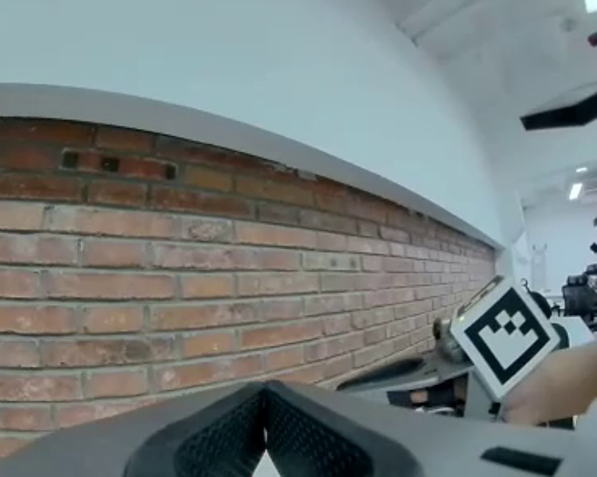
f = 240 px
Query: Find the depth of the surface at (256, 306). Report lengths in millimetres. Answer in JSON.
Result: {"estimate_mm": 514}
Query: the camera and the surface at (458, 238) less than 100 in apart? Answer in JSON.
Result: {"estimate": true}
